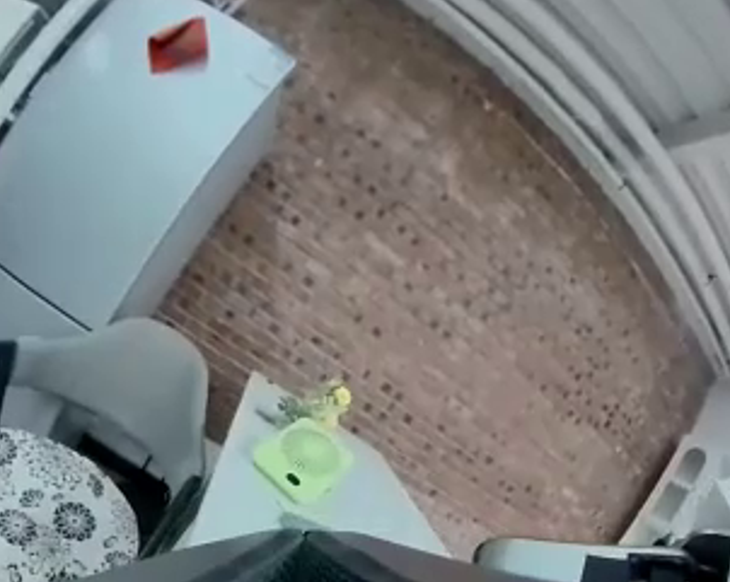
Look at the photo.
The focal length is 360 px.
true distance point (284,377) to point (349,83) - 4.3 ft
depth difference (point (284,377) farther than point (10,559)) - 3.9 ft
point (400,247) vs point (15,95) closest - point (15,95)
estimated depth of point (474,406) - 5.7 ft
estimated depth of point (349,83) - 5.1 ft
